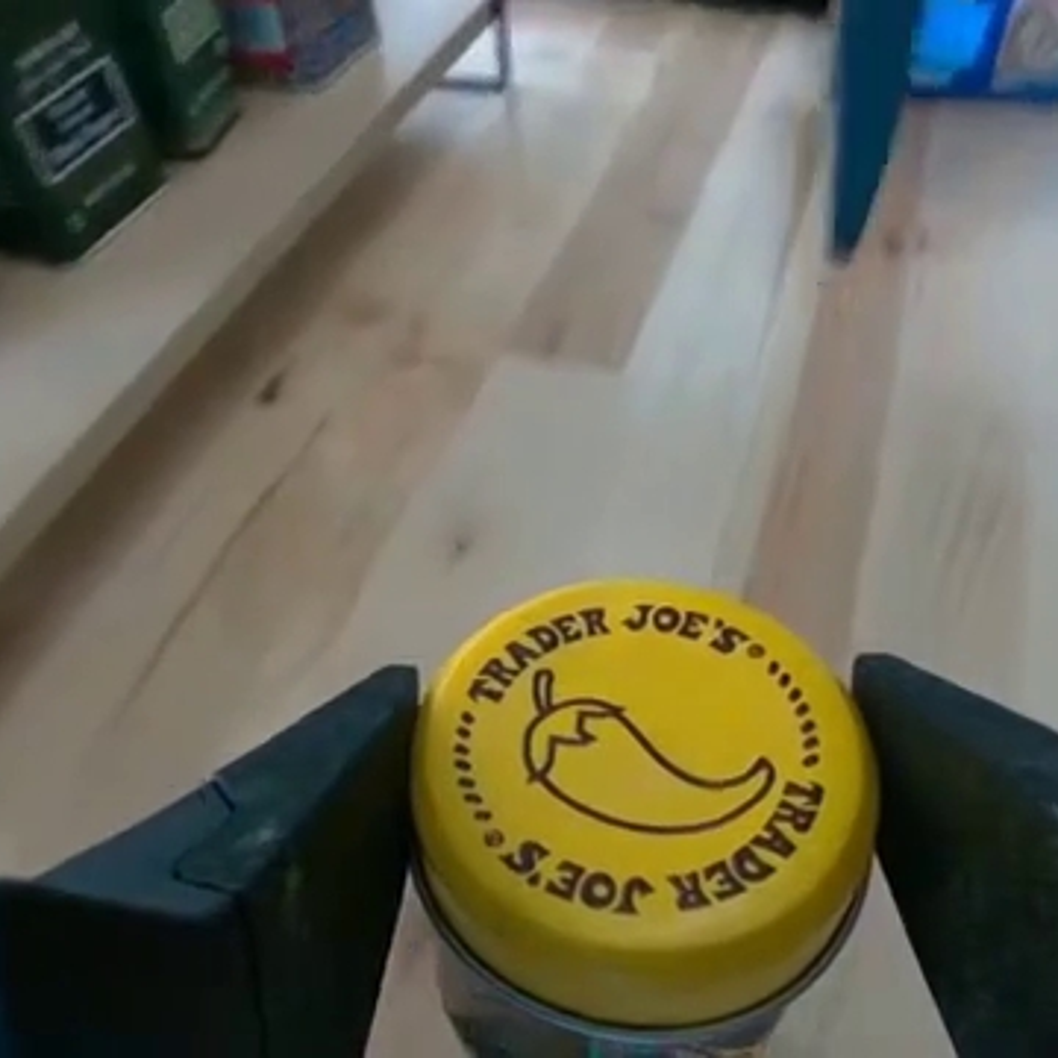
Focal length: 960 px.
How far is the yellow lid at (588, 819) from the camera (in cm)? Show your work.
Real size ~ 4.1 cm
Edges: (415, 819), (877, 819)
Apparent size = 877 - 415 = 462 px
Depth = focal length * real size / apparent size = 960 * 4.1 / 462 = 8.5 cm
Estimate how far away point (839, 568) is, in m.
0.267
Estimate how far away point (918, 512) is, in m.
0.279
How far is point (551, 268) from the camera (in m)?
0.373
